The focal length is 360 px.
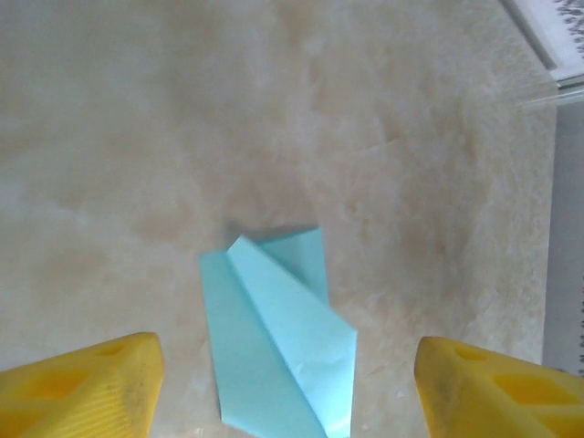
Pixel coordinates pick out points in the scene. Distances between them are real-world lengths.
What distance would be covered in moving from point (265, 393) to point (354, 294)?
10.4cm

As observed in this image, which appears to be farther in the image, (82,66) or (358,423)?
(358,423)

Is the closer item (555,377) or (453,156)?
(555,377)

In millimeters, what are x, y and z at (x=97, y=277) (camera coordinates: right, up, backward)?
(-89, -26, -169)

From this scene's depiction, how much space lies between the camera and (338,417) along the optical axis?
0.26 m

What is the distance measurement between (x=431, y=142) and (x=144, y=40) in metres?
0.28

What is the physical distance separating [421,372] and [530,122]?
0.62 metres

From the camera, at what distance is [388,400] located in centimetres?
31.9

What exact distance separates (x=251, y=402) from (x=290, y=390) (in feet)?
0.11

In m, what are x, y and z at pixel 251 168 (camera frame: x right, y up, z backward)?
(-0.022, 0.033, -0.224)

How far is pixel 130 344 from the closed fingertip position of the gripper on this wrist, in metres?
0.04

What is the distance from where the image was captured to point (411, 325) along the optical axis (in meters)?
0.34

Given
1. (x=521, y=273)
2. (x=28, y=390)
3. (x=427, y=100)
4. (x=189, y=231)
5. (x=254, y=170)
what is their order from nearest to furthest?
(x=28, y=390) → (x=189, y=231) → (x=254, y=170) → (x=427, y=100) → (x=521, y=273)

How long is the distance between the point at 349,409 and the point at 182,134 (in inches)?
8.56

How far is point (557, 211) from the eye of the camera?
677mm

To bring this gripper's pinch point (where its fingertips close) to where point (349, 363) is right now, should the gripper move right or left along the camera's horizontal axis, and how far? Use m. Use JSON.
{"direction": "right", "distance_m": 0.043}

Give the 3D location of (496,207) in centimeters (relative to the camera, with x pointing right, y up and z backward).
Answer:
(28.1, 1.9, -47.4)

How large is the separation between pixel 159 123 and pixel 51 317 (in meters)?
0.10

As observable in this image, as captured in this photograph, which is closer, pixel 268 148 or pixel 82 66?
pixel 82 66

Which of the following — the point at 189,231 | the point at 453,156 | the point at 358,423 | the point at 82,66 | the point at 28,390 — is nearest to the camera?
the point at 28,390

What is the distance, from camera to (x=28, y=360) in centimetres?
15.2

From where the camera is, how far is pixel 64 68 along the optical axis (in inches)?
6.29

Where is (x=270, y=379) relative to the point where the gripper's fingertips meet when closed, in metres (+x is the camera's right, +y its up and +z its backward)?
(-0.011, -0.069, -0.141)

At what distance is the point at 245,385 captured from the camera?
0.728 ft

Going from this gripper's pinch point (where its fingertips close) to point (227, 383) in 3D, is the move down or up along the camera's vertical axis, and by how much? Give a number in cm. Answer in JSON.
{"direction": "down", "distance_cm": 6.3}

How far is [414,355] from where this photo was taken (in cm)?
34.7

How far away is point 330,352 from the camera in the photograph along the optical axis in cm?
23.9
